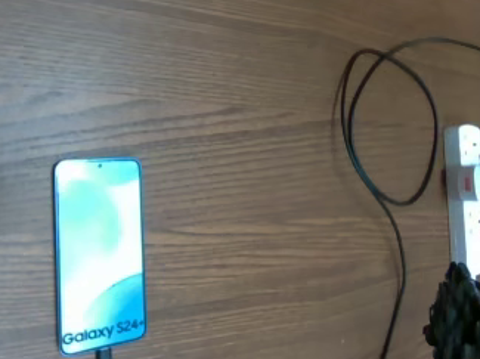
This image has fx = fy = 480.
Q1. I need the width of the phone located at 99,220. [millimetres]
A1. Around 74 mm across.

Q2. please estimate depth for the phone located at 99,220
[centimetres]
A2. 41 cm from the camera.

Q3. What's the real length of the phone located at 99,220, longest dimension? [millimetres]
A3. I'd put the phone located at 99,220 at 159 mm.

